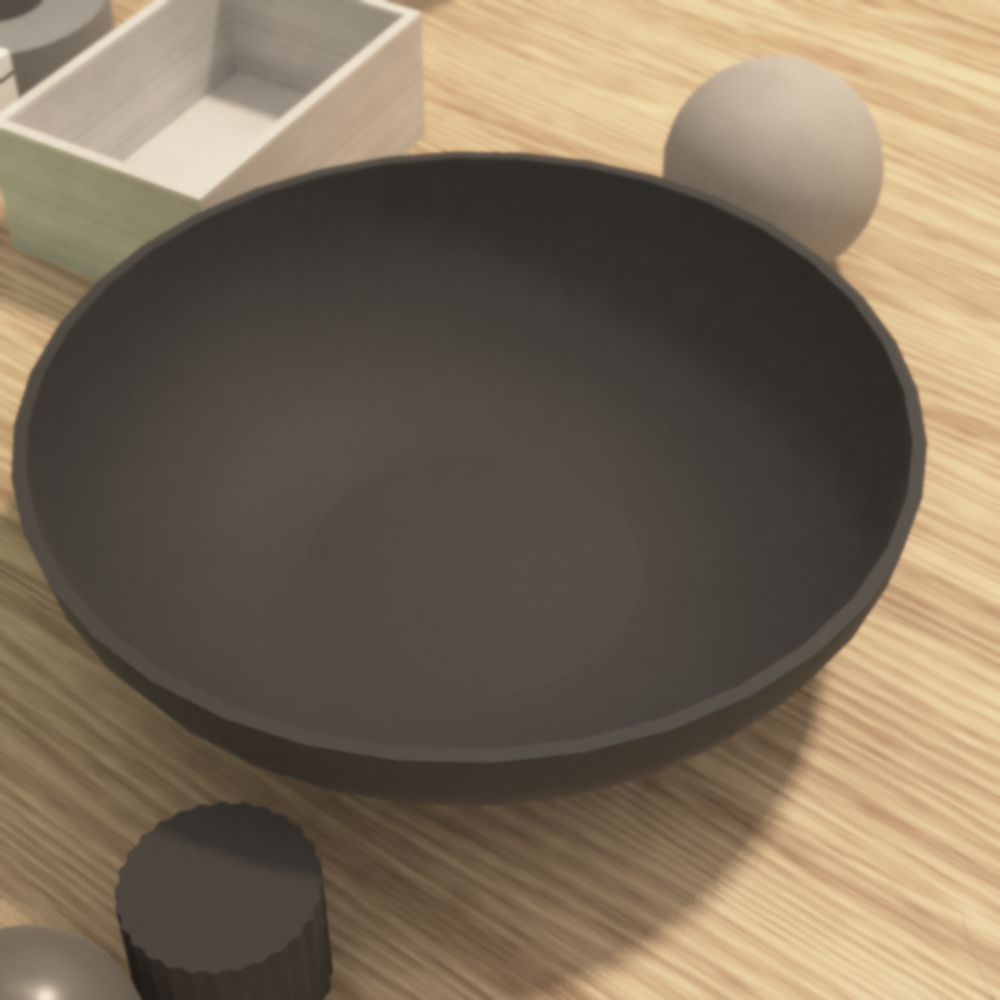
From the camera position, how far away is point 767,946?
15.03 inches

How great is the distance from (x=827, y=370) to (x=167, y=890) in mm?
190

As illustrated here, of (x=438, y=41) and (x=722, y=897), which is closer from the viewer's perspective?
(x=722, y=897)

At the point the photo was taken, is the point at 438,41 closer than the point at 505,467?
No

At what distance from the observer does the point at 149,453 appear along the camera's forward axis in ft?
1.483

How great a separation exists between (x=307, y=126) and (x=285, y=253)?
0.184 feet

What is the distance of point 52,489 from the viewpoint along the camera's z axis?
418mm

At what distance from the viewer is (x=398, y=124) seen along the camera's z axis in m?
0.564

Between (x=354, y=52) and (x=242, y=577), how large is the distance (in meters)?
0.192

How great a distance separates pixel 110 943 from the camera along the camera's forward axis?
38.3cm

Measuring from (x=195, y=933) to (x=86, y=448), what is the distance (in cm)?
12.9

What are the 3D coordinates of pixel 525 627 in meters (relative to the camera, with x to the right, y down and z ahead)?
(0.006, 0.028, 0.436)

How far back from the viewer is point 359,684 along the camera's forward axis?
0.424m

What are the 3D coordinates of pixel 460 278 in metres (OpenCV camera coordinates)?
(-0.010, -0.054, 0.492)

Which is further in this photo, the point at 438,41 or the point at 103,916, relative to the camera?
the point at 438,41

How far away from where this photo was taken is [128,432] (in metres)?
0.450

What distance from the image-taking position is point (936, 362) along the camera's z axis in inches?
19.93
